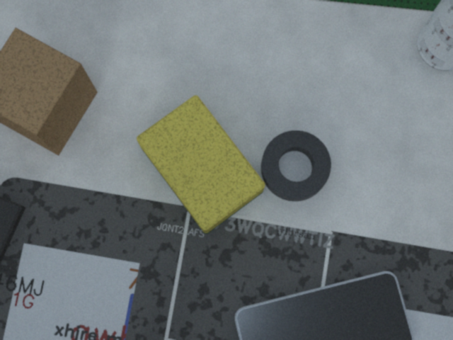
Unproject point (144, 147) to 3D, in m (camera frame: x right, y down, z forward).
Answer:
(-0.073, -0.020, 0.694)

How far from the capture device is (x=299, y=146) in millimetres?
711

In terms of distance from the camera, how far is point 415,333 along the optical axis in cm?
70.0

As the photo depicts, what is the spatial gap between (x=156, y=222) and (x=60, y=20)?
21.7cm

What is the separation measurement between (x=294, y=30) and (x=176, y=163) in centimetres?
17.9

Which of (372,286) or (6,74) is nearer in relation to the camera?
(6,74)

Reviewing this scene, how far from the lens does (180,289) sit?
70.6 cm

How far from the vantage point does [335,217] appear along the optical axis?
2.357 feet

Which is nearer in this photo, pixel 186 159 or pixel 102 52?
pixel 186 159

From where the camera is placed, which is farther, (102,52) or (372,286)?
(102,52)

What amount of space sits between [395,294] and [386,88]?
0.19 meters

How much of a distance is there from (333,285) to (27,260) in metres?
0.28

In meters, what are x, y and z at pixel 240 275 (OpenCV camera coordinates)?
(0.013, 0.096, 0.708)

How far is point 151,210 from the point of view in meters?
0.72

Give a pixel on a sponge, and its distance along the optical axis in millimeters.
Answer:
(201, 163), 691 millimeters

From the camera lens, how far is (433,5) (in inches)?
56.59

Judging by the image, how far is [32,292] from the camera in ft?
2.31

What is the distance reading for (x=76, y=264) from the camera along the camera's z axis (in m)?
0.71
